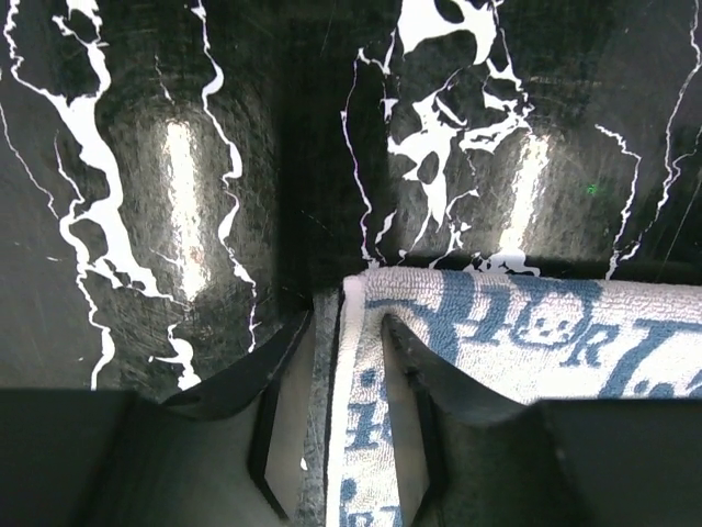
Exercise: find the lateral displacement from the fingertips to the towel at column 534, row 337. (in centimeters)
6.6 cm right
